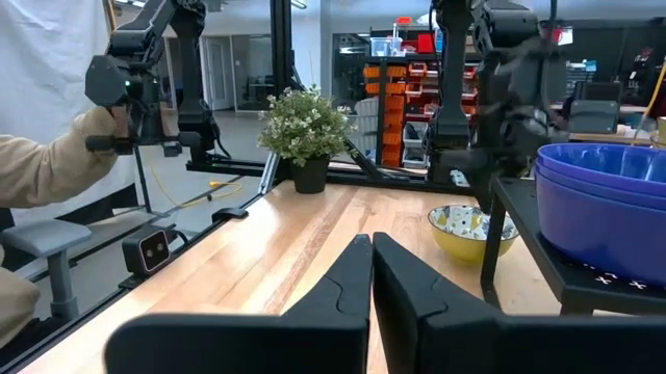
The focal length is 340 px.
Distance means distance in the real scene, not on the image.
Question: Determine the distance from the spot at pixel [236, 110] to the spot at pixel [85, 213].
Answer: 232.0 cm

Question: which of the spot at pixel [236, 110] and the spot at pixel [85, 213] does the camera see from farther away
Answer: The spot at pixel [236, 110]

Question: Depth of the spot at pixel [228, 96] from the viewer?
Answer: 434.2 cm

